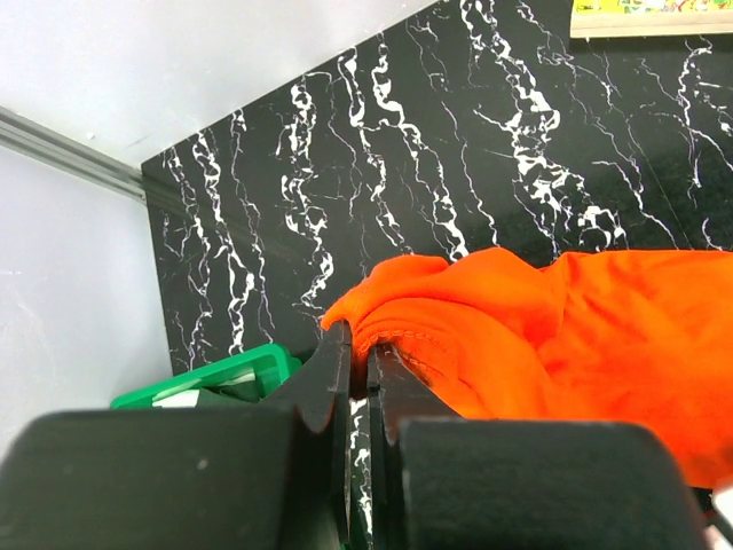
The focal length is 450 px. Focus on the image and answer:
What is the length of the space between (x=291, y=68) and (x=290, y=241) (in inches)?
8.89

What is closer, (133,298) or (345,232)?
(345,232)

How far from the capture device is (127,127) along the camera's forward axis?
58.4 cm

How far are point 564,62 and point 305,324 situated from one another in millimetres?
400

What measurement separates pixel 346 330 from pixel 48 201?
1.854ft

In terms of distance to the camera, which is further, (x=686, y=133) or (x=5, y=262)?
(x=5, y=262)

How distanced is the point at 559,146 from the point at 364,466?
388 mm

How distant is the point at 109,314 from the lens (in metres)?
0.564

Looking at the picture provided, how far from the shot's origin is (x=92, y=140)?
0.586m

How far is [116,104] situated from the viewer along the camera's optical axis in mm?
543

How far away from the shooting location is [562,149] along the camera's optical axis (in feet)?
1.480

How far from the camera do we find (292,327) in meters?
0.524

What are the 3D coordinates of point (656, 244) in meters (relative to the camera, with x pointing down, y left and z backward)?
(-0.032, -0.266, -0.408)

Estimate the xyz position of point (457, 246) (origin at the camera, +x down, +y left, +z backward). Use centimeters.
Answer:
(-3.4, -9.4, -47.2)

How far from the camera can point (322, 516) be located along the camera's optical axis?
7.3cm

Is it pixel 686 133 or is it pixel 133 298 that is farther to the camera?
pixel 133 298

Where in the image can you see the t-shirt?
(550,332)

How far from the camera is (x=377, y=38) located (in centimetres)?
55.3
